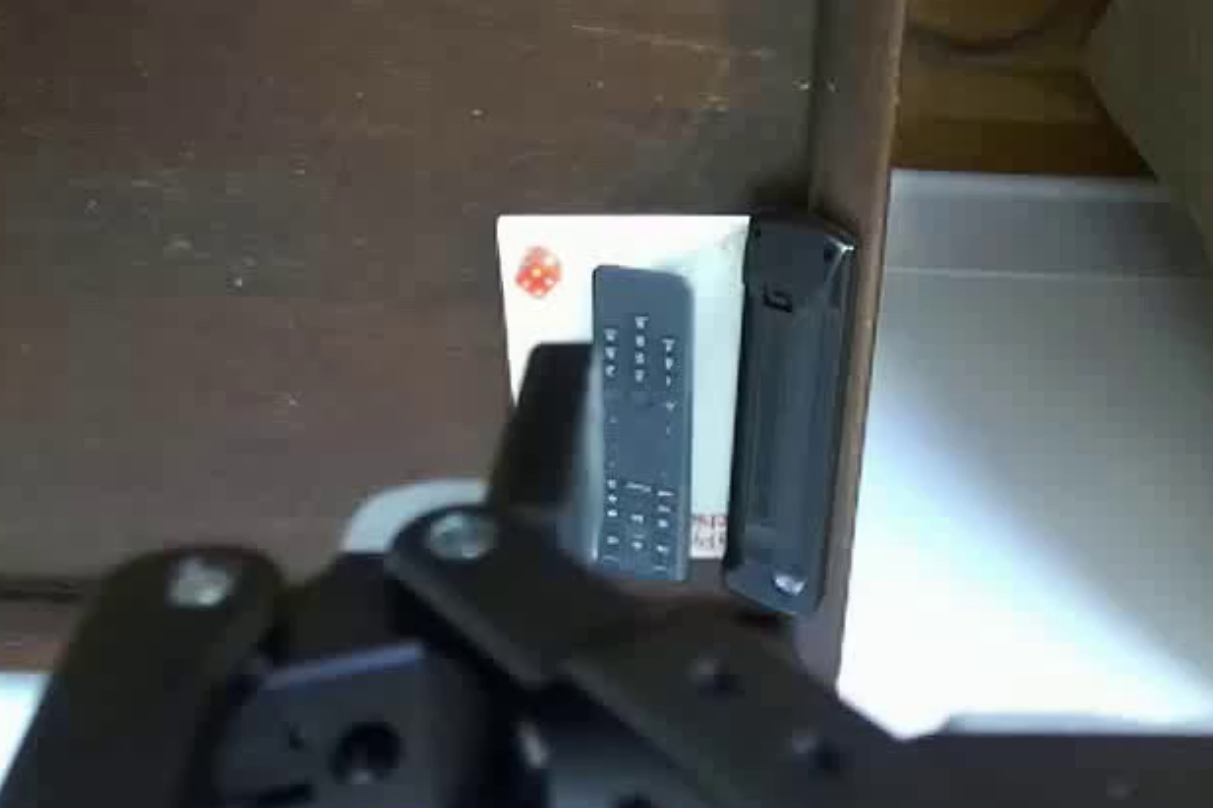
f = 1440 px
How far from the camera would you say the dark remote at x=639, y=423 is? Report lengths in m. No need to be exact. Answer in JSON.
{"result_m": 0.65}

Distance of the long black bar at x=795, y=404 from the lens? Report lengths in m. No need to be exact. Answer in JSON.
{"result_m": 0.63}

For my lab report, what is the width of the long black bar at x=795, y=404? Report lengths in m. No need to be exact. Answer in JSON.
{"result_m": 0.05}

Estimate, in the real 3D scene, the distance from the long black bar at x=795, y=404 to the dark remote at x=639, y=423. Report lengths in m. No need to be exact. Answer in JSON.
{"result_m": 0.07}

